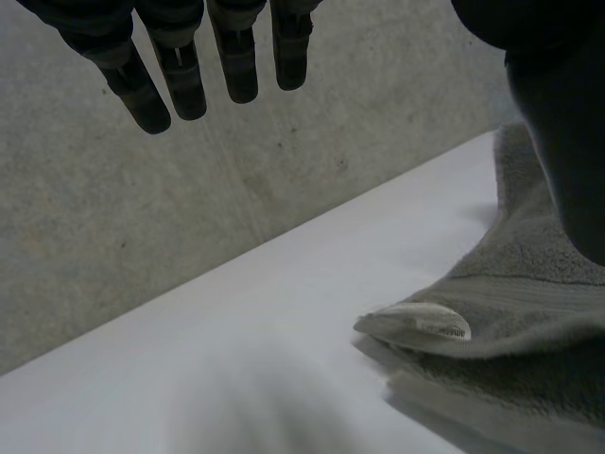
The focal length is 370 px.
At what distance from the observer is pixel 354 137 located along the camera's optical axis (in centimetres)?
74.2

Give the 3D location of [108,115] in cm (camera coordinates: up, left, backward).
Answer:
(17.0, 29.0, -54.6)

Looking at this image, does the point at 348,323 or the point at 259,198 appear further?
the point at 259,198

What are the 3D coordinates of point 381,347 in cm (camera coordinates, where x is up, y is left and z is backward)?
(-9.8, -6.5, -30.9)

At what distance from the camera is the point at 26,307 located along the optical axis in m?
0.529

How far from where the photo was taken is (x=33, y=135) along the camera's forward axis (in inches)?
20.04

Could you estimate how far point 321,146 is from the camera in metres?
0.712

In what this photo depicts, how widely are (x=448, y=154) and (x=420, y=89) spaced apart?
15.7 cm

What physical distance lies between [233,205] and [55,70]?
1.040ft

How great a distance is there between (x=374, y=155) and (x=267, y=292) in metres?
0.418

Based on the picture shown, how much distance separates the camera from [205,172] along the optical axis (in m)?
0.621

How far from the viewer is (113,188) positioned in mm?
561

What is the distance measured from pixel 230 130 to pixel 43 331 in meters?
0.420

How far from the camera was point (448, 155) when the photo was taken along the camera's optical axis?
82.2 cm

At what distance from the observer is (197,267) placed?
2.073ft

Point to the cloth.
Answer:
(529, 313)

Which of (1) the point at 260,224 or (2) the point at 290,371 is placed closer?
(2) the point at 290,371

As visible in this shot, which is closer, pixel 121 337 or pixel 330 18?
pixel 121 337
